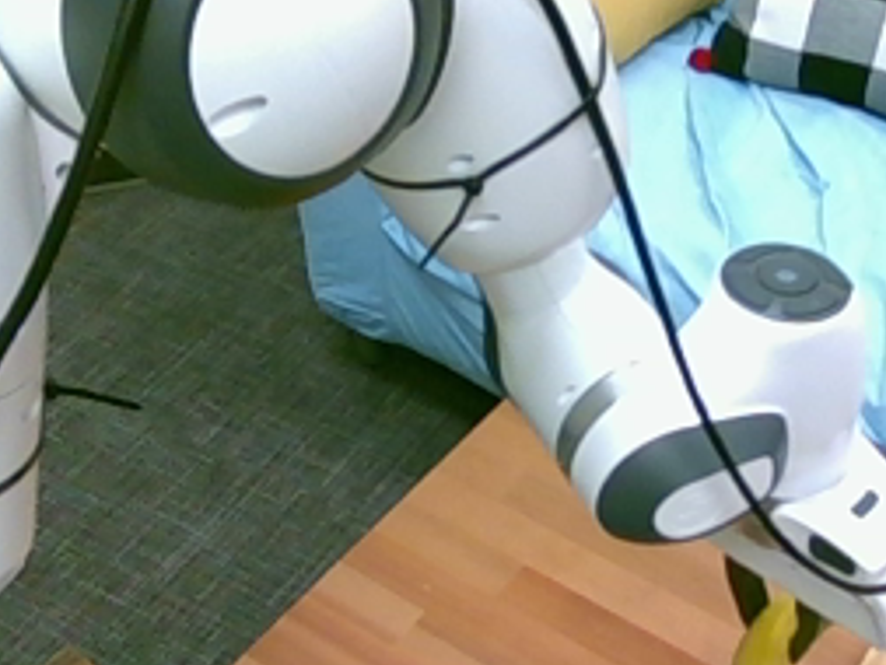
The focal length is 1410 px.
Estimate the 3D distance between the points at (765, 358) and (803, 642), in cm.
29.9
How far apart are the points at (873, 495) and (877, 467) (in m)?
0.020
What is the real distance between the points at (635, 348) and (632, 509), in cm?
9.2
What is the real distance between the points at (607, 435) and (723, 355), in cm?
7.3
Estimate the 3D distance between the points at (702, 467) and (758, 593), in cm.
27.3
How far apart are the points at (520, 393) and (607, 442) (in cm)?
7.3
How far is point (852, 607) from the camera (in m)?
0.871
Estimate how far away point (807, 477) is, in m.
0.805
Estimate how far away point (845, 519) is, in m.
0.816
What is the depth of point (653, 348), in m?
0.769
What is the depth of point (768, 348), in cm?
72.5
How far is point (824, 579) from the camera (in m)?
0.875
